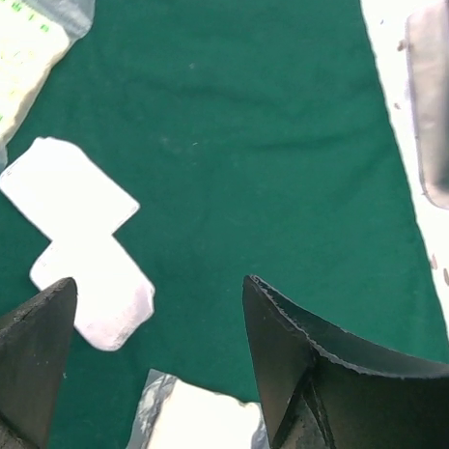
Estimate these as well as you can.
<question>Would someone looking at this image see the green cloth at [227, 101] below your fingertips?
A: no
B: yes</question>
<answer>A</answer>
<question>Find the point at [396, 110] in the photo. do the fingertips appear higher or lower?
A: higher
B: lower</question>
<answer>B</answer>
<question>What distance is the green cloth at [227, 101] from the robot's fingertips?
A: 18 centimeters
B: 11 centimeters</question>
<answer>A</answer>
